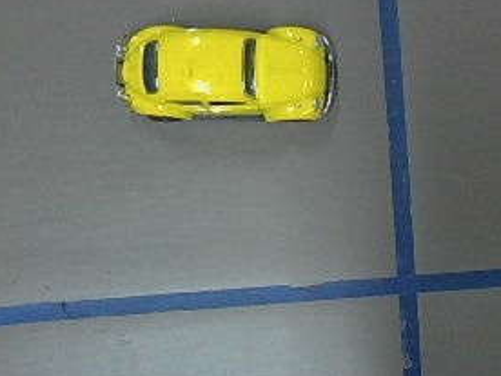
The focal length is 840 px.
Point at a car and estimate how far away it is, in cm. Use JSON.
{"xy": [180, 73], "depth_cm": 42.7}
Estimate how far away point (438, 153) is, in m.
0.46
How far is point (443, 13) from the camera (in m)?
0.45
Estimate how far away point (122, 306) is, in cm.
46.7
